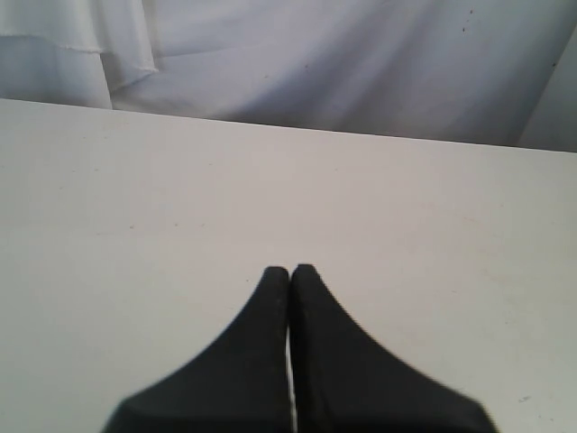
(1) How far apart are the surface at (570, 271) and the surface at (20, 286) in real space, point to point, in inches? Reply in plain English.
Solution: Measured in 3D, the distance from the surface at (570, 271) to the surface at (20, 286) is 19.9 inches.
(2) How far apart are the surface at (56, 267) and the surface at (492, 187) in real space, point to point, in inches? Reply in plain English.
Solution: Measured in 3D, the distance from the surface at (56, 267) to the surface at (492, 187) is 20.3 inches.
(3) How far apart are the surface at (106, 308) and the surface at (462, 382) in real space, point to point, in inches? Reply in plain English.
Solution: Measured in 3D, the distance from the surface at (106, 308) to the surface at (462, 382) is 10.9 inches.
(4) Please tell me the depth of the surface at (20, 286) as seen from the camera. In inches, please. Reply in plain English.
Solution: The camera sees the surface at (20, 286) at a depth of 14.5 inches.
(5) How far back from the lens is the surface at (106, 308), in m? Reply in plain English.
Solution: The distance from the camera to the surface at (106, 308) is 0.355 metres.
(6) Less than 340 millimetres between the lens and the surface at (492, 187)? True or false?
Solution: False.
